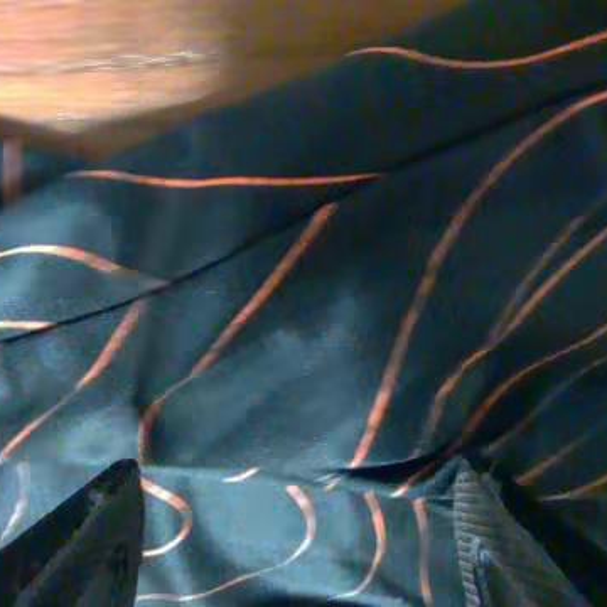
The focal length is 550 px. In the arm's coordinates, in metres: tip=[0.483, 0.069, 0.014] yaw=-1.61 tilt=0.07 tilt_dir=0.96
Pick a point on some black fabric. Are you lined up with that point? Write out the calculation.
Black fabric: pixel (474, 255)
Going straight down, the gripper lands at: (295, 484)
Error right in the picture ≈ 0.028 m
Error up in the picture ≈ 0.042 m
Picture right, in the arm's axes = (cos(yaw), sin(yaw)) = (cos(-1.61), sin(-1.61)) = (-0.039, -0.999)
Picture up, in the arm's axes = (-sin(yaw), cos(yaw)) = (0.999, -0.039)
Move = error right × picture right + error up × picture up = 0.028 × (-0.039, -0.999) + 0.042 × (0.999, -0.039) = (0.041, -0.030) m
Target = tip + move = (0.483, 0.069) + (0.041, -0.030) = (0.524, 0.039) m
Length of the move = √(0.041² + (-0.030)²) = 0.051 m
Lined up (within 0.02 m)? 0.051 ≥ 0.02, so no
